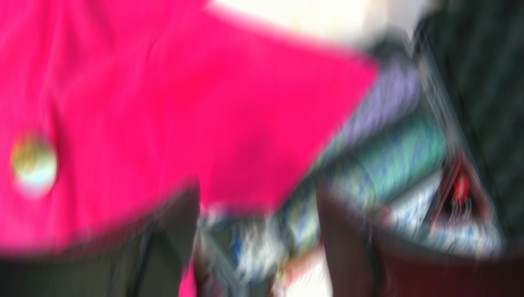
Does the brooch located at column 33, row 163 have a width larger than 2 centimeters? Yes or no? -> yes
